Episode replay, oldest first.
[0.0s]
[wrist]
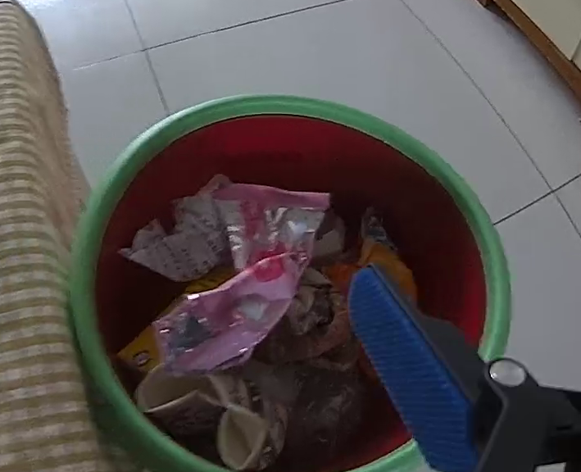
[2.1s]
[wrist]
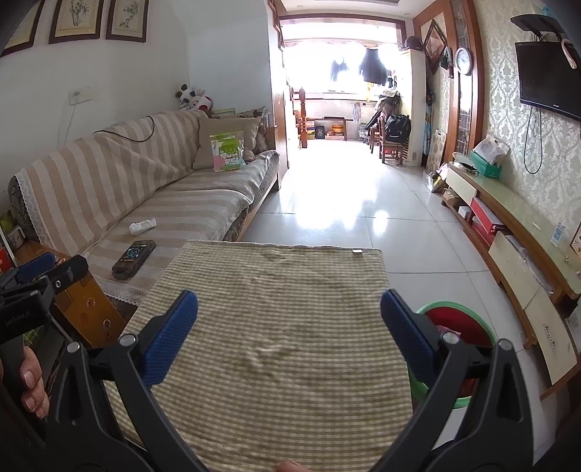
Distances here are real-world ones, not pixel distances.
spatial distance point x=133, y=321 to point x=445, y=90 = 3.245 m
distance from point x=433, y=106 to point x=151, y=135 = 3.153 m
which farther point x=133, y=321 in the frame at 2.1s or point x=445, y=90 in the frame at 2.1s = point x=445, y=90 in the frame at 2.1s
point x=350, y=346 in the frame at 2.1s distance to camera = 0.341 m
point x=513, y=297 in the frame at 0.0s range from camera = 0.746 m
